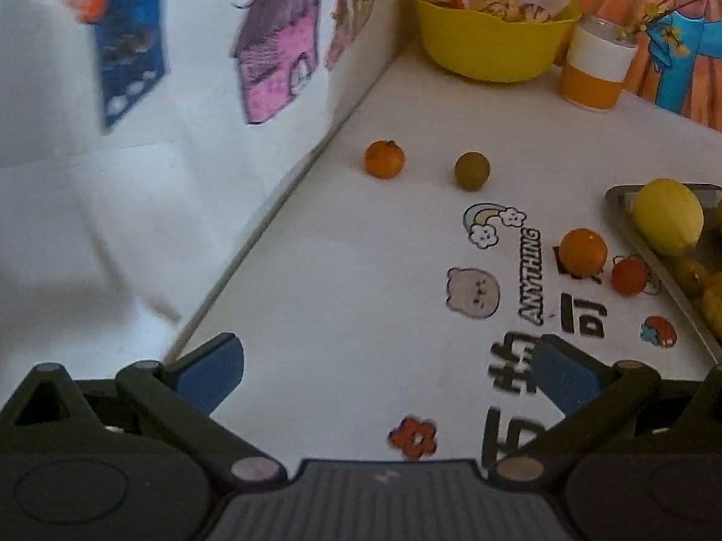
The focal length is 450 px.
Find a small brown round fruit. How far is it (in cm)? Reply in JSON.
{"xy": [470, 166], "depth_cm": 32.4}
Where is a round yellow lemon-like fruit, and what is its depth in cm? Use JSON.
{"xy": [666, 210], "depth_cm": 27.8}
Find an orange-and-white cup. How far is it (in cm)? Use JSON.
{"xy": [599, 57], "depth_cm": 44.7}
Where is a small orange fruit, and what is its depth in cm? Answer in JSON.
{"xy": [582, 246], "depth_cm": 26.6}
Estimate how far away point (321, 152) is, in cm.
35.3
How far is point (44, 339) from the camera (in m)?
0.114
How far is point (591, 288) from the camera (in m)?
0.269
